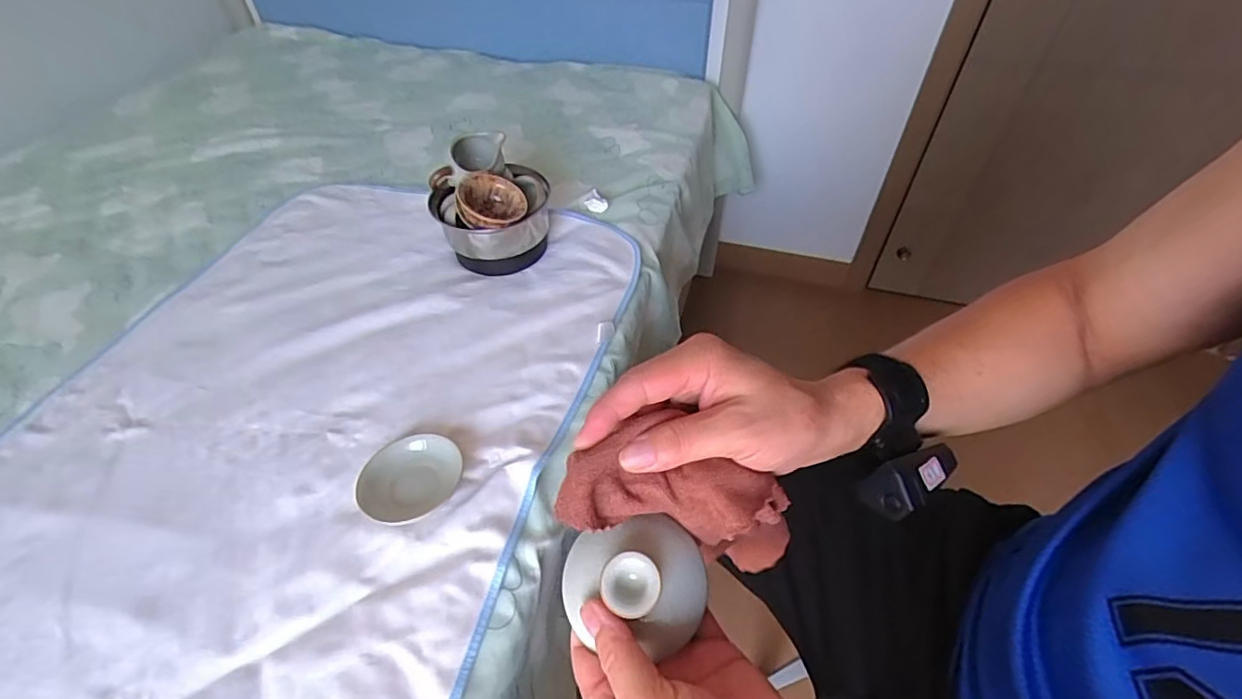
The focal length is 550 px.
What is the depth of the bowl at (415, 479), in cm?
53.3
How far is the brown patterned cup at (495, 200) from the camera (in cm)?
72.4
